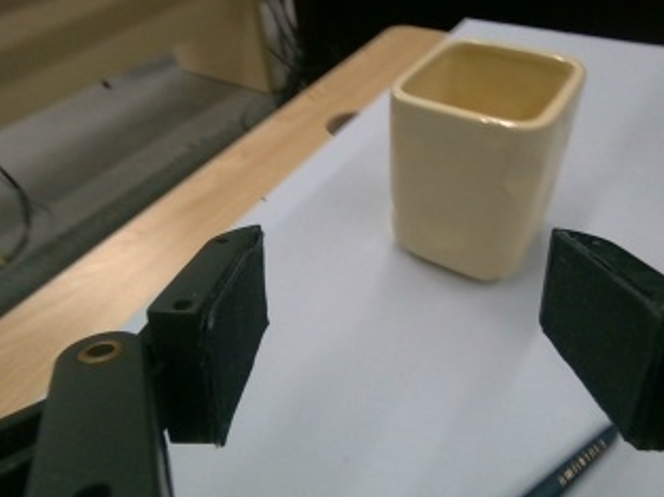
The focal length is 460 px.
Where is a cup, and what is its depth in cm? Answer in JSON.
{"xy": [484, 98], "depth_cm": 28.1}
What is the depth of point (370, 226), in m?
0.326
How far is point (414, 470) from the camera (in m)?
0.211
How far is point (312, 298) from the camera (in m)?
0.286
